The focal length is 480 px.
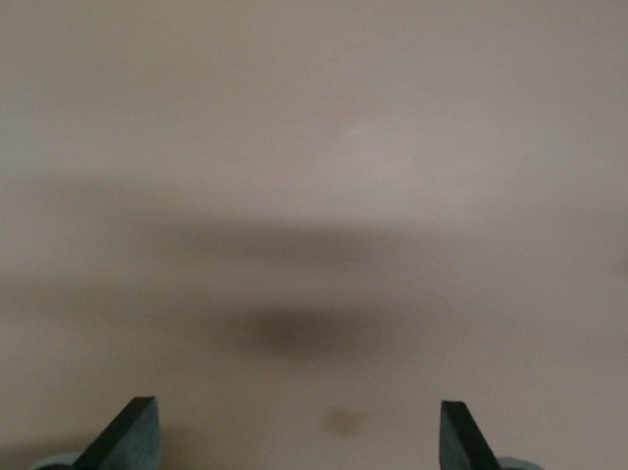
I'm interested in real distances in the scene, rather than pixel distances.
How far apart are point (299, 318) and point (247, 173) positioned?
13.1cm

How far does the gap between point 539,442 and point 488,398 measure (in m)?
0.058

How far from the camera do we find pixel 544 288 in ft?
1.271

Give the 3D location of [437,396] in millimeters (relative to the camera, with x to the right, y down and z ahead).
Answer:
(106, 138, 405)

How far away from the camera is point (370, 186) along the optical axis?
0.397 m

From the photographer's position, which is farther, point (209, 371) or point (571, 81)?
point (209, 371)

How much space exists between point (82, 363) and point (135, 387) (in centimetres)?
5.3

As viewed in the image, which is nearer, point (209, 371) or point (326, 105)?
point (326, 105)

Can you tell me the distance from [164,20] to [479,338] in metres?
0.376

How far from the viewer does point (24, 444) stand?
44.9 centimetres

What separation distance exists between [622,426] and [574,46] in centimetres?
31.7

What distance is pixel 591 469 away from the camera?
395mm

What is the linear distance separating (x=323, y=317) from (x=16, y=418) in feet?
0.986

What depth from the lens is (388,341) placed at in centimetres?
40.5

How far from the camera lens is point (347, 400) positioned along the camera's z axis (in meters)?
0.413

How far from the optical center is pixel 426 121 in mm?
388

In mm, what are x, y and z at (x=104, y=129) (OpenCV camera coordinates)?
(-179, -91, 418)

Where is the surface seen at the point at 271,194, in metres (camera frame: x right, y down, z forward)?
(-0.035, -0.034, 0.407)

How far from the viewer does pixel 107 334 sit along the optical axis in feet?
1.418

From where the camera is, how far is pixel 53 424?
445 mm

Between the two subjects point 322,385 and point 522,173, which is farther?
point 322,385
